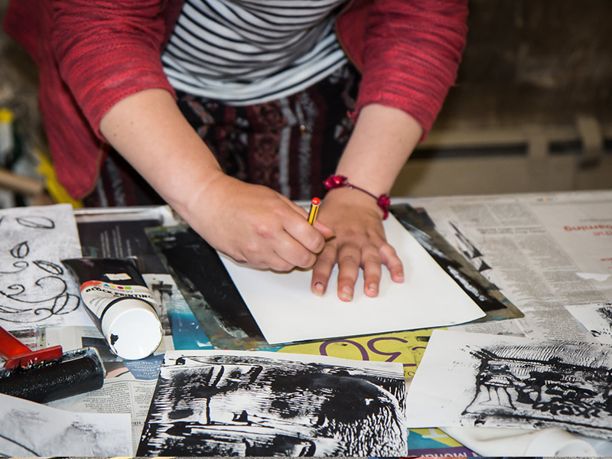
Which of the patterned skirt and the white sheet of paper seen at 364,312 is at the greater distance from the camera?
=> The patterned skirt.
Camera-to-point 568,265 range, in cm? A rough figure will do.
=> Approx. 92 cm.
Which is farther out, the ink tube cap or the red beaded bracelet?
=> The red beaded bracelet.
what's the real distance the white sheet of paper seen at 364,312 to the ink tube cap seen at 131,328
[cm] A rough figure will do.
=> Approx. 22 cm.
Judging from the image, how far is the red beaded bracelet seen at 343,183 from the white ink tube seen at 118,304, in cm? A rough figure will do.
=> Approx. 32 cm.
Depth-wise, point 555,283 or the white ink tube: which comes first?
=> The white ink tube.
Measure the straight-line distance from the patterned skirt seen at 258,142 to point 289,141. [cm] A rough figure will do.
=> Approx. 4 cm.
